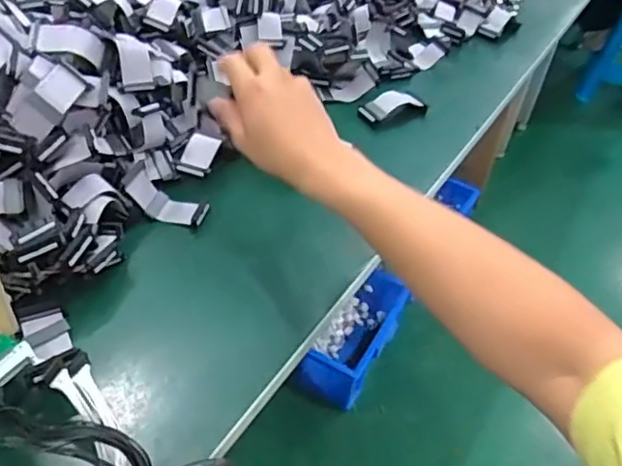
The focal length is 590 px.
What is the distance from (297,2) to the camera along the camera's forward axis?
926 millimetres

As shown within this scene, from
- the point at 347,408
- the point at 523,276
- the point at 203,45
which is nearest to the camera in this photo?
the point at 523,276

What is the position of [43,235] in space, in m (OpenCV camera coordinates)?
(-0.228, 0.002, 0.500)

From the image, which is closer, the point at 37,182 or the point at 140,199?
the point at 37,182

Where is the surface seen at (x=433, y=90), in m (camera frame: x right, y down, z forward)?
(0.188, -0.219, 0.918)

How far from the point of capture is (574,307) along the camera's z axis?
1.310 feet

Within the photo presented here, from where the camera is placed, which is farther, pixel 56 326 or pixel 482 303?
pixel 56 326

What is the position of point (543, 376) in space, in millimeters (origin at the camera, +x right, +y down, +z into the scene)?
(156, 96, 403)

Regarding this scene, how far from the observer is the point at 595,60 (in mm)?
2493

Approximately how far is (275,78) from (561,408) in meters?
0.324

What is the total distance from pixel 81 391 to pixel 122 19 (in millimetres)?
510

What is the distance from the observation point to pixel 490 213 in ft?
7.399

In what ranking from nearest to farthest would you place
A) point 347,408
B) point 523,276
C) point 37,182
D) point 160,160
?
1. point 523,276
2. point 37,182
3. point 160,160
4. point 347,408

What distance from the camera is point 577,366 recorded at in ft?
1.275

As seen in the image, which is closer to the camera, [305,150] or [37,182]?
[305,150]

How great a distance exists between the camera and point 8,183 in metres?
0.534

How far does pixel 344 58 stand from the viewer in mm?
804

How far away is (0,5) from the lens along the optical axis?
64.2 cm

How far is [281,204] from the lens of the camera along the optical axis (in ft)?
2.129

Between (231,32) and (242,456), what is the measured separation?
31.30 inches

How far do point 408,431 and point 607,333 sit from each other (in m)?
0.954

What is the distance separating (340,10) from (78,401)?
2.394ft

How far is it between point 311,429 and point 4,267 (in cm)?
92.3
